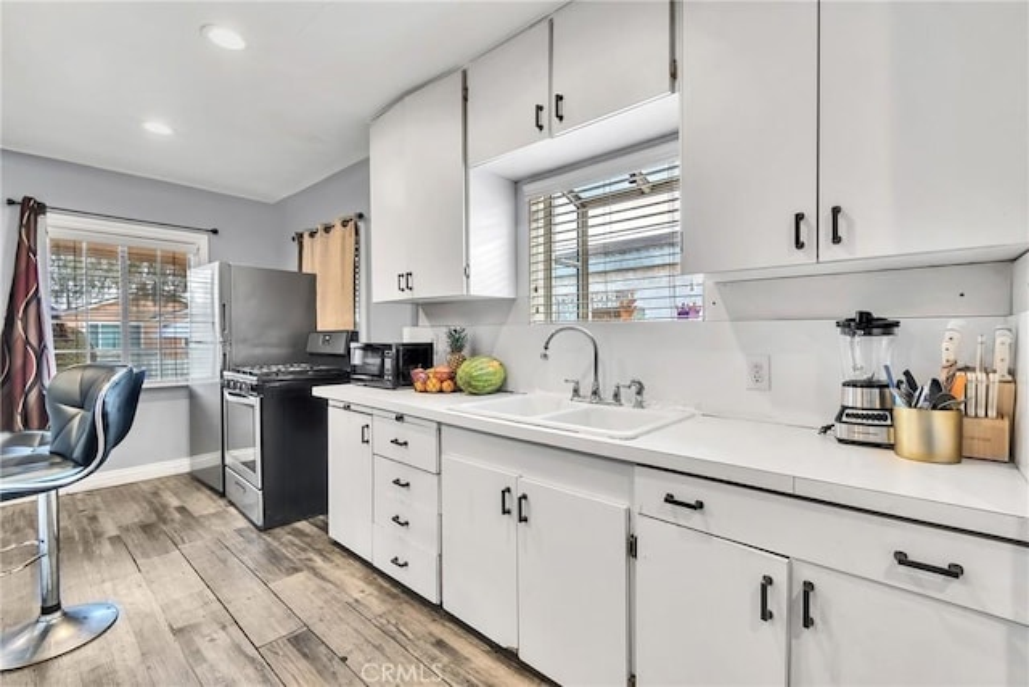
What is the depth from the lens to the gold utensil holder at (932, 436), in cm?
109.8
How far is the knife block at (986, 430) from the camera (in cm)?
110.5
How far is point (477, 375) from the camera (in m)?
2.344
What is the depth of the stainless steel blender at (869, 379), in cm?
129.9
